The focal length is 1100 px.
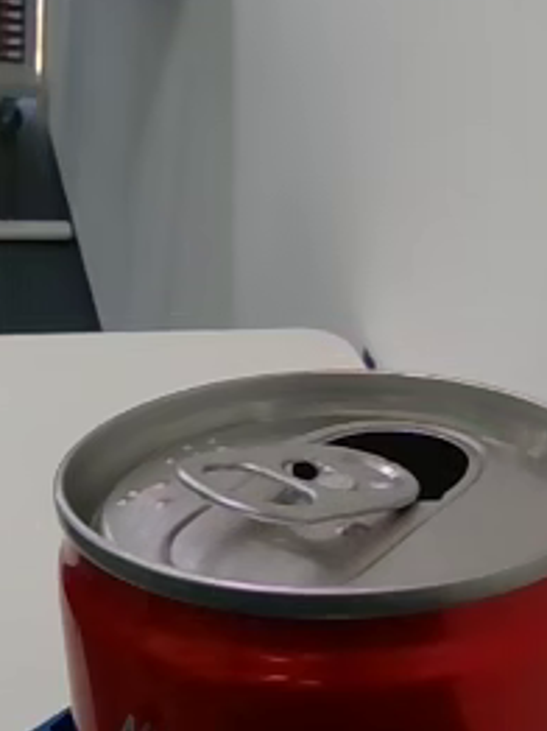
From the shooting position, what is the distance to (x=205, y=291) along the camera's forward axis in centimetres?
152.7

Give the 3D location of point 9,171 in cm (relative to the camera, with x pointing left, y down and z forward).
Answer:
(74.7, -55.3, 317.1)

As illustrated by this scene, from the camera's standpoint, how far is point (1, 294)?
101.35 inches

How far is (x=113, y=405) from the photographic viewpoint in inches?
32.53

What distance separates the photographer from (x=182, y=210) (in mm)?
1645

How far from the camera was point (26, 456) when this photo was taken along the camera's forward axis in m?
0.763

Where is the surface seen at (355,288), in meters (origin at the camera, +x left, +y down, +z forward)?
(-0.075, -0.069, 0.984)

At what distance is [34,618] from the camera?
0.635 m

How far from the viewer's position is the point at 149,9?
71.58 inches

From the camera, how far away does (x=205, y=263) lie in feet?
4.989

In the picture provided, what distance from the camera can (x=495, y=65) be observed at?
72.4cm

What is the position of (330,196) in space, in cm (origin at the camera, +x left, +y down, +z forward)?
(-5.4, -15.8, 103.1)
